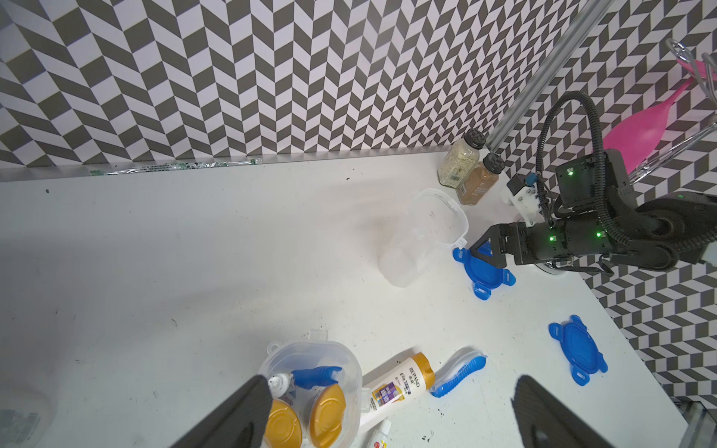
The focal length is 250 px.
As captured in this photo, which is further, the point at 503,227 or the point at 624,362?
the point at 624,362

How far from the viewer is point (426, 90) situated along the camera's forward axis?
0.516 m

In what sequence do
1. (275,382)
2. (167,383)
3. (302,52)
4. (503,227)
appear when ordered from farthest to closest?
(503,227) → (302,52) → (167,383) → (275,382)

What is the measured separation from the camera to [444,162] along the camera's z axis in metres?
0.551

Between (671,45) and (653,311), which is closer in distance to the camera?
(671,45)

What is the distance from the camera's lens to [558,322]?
48.9 cm

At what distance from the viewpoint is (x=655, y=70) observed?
0.473m

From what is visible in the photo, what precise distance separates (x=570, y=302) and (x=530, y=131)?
1.382ft

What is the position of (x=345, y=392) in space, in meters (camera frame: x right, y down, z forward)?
(-0.028, 0.114, 0.201)

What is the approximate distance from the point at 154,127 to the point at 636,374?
3.011ft

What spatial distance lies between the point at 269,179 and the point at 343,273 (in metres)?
0.197

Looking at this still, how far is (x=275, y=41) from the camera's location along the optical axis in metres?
0.337

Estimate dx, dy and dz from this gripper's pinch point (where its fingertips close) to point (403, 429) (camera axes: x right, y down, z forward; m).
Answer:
(0.027, 0.168, 0.216)

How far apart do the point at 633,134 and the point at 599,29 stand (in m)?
0.239

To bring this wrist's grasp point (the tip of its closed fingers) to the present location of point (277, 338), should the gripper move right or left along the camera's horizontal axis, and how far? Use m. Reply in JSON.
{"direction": "left", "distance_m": 0.129}

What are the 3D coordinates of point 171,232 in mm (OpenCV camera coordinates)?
(-277, -10, 331)

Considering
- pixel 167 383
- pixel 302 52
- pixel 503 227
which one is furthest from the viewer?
pixel 503 227

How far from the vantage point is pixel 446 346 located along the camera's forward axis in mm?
385

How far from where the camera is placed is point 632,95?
503 millimetres

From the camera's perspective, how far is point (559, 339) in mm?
465

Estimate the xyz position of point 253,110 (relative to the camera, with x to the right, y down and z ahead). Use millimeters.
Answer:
(-199, -190, 392)

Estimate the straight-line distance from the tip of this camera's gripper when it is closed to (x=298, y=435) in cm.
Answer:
12.8

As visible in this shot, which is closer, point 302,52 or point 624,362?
point 302,52

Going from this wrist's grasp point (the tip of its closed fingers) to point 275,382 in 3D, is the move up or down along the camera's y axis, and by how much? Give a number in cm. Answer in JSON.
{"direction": "down", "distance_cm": 4.6}

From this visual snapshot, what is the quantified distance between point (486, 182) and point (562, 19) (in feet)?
1.226

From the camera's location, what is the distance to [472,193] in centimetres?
53.4

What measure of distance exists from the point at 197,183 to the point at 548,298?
0.657 metres
